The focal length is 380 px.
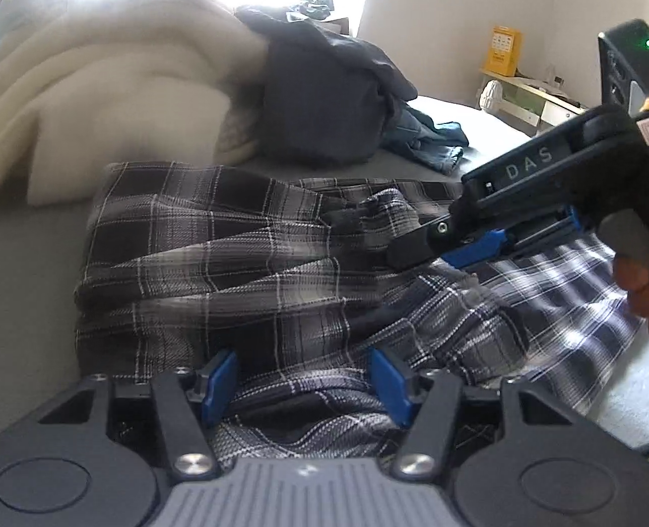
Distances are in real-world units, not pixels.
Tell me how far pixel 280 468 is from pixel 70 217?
255mm

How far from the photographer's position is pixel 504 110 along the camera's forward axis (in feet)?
5.140

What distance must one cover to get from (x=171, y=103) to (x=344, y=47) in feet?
0.567

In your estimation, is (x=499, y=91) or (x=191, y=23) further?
(x=499, y=91)

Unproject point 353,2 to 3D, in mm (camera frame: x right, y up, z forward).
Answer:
(151, 1205, 1450)

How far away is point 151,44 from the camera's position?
0.903 ft

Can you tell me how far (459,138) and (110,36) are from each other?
523mm

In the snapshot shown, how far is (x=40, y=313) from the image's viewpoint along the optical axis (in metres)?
0.158

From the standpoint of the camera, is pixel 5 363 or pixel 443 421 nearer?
pixel 443 421

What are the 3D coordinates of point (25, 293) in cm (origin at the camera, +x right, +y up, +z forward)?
(-16.8, -1.7, 16.6)

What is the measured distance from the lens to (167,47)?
28.3 centimetres

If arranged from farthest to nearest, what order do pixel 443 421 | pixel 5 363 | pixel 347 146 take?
pixel 347 146 → pixel 5 363 → pixel 443 421

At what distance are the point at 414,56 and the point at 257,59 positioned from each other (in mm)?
1553

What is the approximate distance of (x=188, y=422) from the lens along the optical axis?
70mm

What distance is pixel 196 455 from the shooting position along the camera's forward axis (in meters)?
0.060

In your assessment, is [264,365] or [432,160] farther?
[432,160]

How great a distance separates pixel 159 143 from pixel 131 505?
26.6cm

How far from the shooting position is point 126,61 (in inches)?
10.04

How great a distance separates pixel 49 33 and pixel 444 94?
179.9cm

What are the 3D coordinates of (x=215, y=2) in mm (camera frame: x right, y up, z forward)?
(-97, 242, 279)

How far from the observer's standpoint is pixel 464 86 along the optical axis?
1.684 meters

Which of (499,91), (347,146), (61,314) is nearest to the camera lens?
(61,314)

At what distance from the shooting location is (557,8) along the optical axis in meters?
1.442
